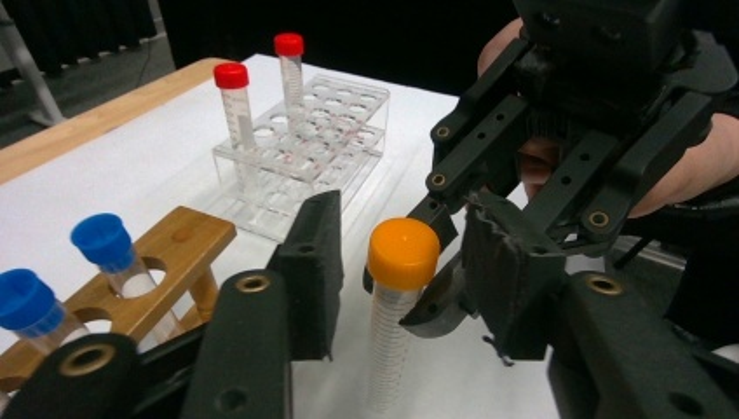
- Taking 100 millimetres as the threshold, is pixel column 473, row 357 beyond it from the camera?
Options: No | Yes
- Yes
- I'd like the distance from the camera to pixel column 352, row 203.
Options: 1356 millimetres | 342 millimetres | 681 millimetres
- 342 millimetres
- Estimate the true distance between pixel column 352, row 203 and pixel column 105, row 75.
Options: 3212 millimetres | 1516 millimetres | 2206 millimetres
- 2206 millimetres
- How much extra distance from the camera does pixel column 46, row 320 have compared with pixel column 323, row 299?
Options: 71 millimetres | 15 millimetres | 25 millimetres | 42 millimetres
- 42 millimetres
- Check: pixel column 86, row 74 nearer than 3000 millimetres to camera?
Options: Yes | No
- Yes
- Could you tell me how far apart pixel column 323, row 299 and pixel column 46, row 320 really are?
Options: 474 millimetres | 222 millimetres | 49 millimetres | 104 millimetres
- 104 millimetres
